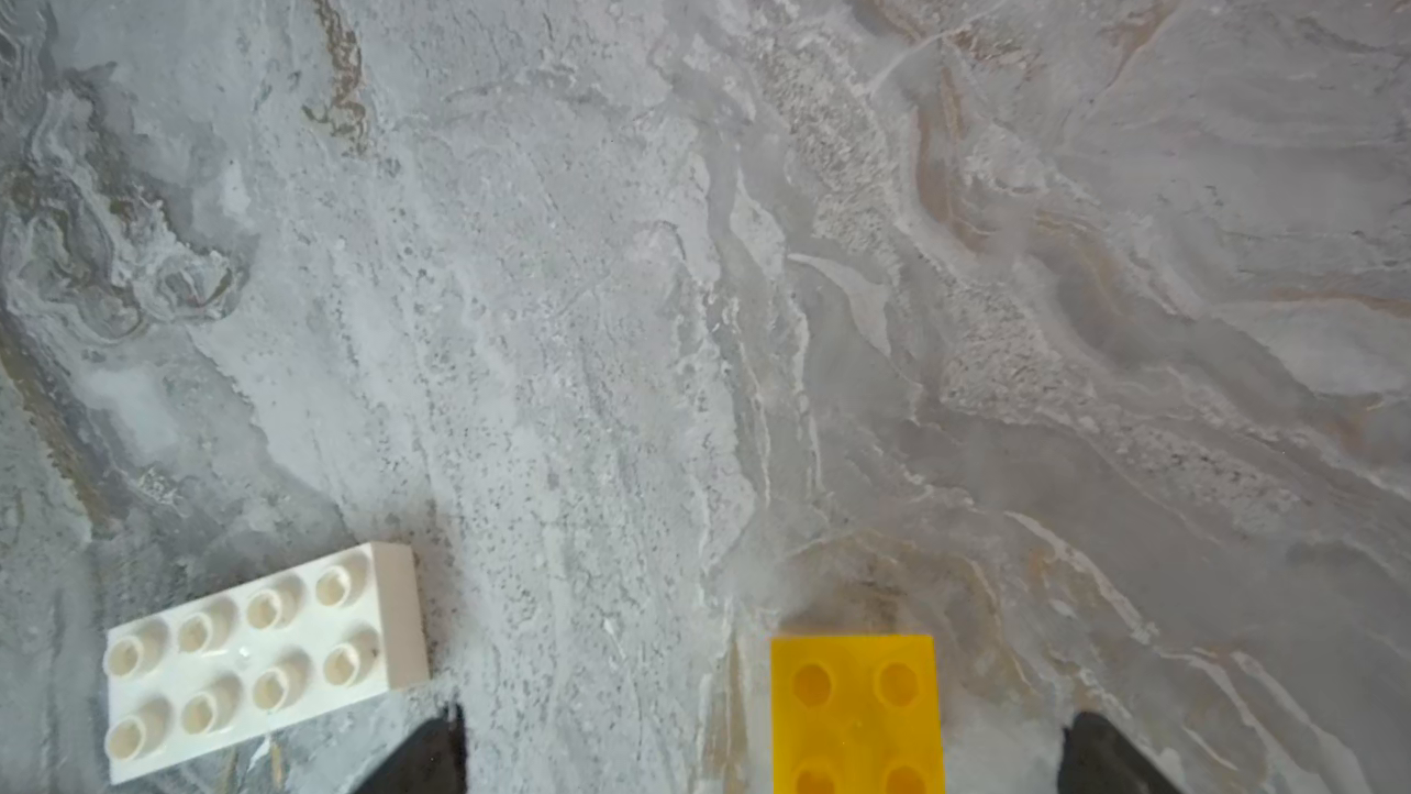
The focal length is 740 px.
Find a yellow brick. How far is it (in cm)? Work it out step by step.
Pixel: (858, 732)
Edges: (771, 738), (939, 733)
Size in pixels = sqrt((939 - 771)^2 + (738 - 733)^2) = 168 px
Physical size ≈ 3.1 cm
Distance = focal length * physical size / size in pixels = 740 * 3.1 / 168 = 13.7 cm
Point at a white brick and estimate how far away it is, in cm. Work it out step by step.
Pixel: (260, 664)
Edges: (235, 587), (282, 727)
Size in pixels = sqrt((282 - 235)^2 + (727 - 587)^2) = 148 px
Physical size ≈ 3.2 cm
Distance = focal length * physical size / size in pixels = 740 * 3.2 / 148 = 16.0 cm
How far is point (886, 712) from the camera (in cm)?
13.6
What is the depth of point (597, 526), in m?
0.192
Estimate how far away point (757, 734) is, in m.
0.176
